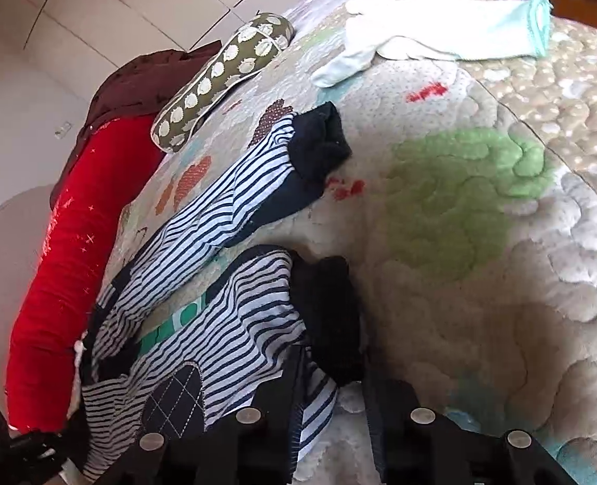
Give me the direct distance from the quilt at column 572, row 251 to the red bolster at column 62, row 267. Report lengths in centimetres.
84.8 centimeters

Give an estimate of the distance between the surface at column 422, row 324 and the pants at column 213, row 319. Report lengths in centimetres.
13.9 centimeters

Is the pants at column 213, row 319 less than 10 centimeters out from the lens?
nope

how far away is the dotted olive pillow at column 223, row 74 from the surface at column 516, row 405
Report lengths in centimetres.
70.0 centimeters

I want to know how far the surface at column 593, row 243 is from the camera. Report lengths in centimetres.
7.3 centimeters

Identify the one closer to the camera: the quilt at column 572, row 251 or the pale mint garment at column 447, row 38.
the quilt

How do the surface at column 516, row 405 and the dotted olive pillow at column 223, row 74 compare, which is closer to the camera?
the surface at column 516, row 405

